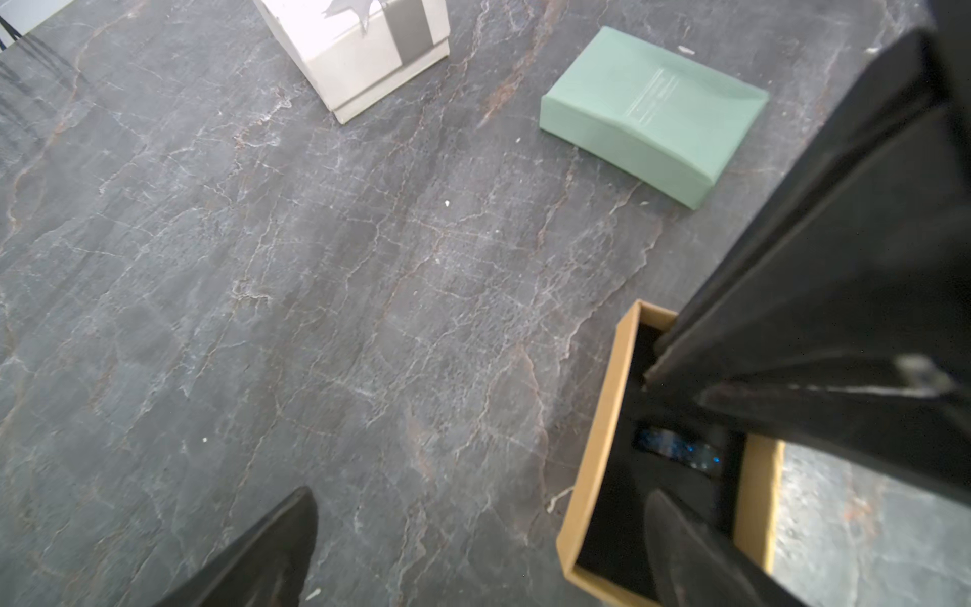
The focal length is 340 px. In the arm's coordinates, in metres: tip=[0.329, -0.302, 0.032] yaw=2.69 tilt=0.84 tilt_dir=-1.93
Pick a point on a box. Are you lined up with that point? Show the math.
Box: pixel (362, 49)
Going straight down, the gripper lands at: (491, 486)
Error right in the image ≈ -0.056 m
Error up in the image ≈ 0.178 m
Image right, in the arm's axes = (cos(yaw), sin(yaw)) = (cos(2.69), sin(2.69)) = (-0.900, 0.436)
Image up, in the arm's axes = (-sin(yaw), cos(yaw)) = (-0.436, -0.900)
Move = error right * image right + error up * image up = -0.056 * (-0.900, 0.436) + 0.178 * (-0.436, -0.900) = (-0.027, -0.185) m
Target = tip + move = (0.329, -0.302) + (-0.027, -0.185) = (0.302, -0.487) m
Length of the move = sqrt((-0.027)^2 + (-0.185)^2) = 0.187 m
Lined up (within 0.02 m)? 0.187 >= 0.02, so no
